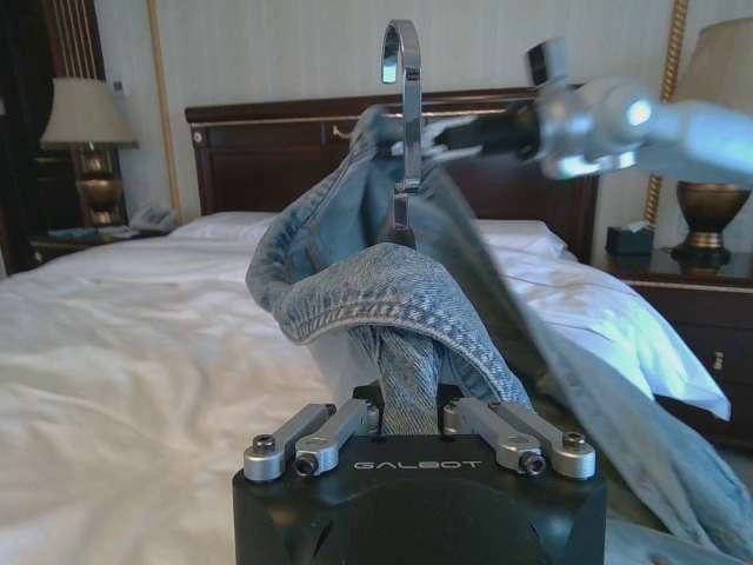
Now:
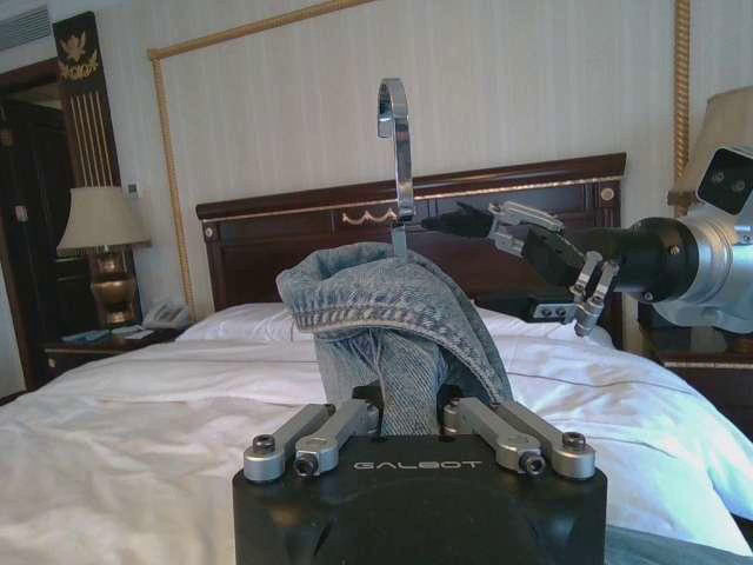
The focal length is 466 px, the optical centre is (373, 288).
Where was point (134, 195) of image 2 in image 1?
[120, 94]
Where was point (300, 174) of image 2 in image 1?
[293, 83]
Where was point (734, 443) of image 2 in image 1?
[664, 334]
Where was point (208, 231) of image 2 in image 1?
[197, 136]
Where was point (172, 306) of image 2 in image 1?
[158, 210]
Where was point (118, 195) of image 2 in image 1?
[103, 92]
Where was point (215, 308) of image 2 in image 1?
[202, 213]
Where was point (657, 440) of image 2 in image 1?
[599, 327]
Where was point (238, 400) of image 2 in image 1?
[227, 283]
